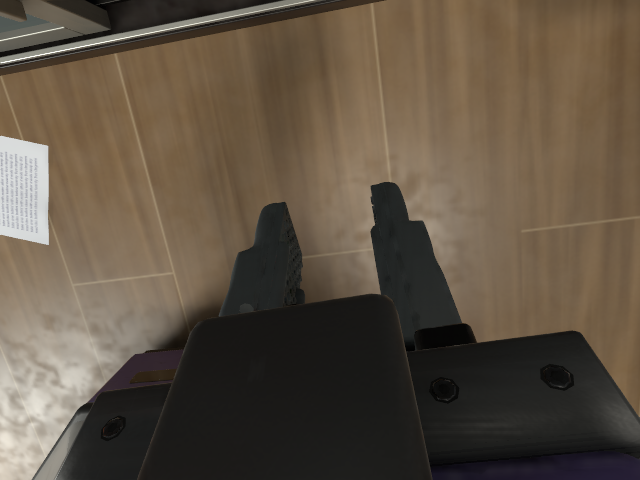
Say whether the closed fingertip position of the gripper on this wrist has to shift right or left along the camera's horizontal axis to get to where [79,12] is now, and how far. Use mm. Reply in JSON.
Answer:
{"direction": "left", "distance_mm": 222}

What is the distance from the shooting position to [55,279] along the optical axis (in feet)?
1.96

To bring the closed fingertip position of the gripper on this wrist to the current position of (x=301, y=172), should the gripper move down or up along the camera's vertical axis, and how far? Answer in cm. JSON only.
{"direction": "up", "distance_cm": 8.3}

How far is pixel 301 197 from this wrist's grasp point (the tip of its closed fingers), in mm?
377

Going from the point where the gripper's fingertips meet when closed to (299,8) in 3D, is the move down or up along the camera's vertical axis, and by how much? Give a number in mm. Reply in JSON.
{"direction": "up", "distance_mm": 220}

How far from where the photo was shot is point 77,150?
21.19 inches

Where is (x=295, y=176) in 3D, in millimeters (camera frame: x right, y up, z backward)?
(-33, 86, -523)

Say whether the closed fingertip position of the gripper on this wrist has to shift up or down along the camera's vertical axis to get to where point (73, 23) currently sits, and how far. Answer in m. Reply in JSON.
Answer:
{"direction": "up", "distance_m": 0.196}

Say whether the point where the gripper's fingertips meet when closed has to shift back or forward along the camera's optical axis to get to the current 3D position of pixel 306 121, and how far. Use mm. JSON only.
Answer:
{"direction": "forward", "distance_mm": 344}

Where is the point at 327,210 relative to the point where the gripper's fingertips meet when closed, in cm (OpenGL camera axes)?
(0.5, 3.3, -37.4)

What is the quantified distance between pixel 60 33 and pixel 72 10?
0.194 ft

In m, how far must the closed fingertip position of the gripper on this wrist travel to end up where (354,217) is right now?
0.38

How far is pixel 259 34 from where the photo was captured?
1.570ft

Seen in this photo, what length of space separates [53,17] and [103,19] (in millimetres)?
51

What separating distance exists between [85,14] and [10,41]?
0.10 metres

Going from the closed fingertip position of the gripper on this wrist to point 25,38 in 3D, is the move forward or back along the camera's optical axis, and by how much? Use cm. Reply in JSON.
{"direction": "forward", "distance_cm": 22.4}

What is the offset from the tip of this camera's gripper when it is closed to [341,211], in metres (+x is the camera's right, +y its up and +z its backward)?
(0.024, 0.032, -0.373)

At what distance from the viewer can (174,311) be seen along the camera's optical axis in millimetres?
596

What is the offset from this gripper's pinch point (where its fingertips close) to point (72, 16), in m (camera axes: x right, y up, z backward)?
(-0.227, 0.193, -0.189)

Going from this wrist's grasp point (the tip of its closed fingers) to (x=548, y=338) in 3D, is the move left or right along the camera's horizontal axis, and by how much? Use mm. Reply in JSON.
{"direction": "right", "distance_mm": 34}
